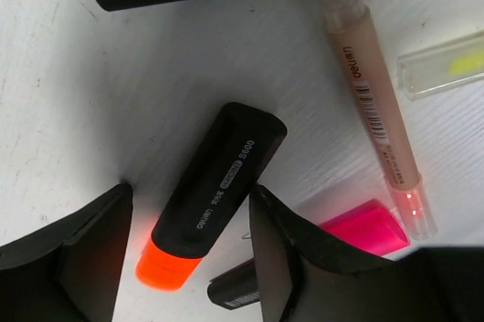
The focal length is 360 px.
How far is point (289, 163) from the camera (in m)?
0.140
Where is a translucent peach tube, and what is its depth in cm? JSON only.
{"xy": [350, 25], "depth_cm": 9.5}
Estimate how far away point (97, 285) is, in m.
0.105
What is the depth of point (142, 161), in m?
0.138
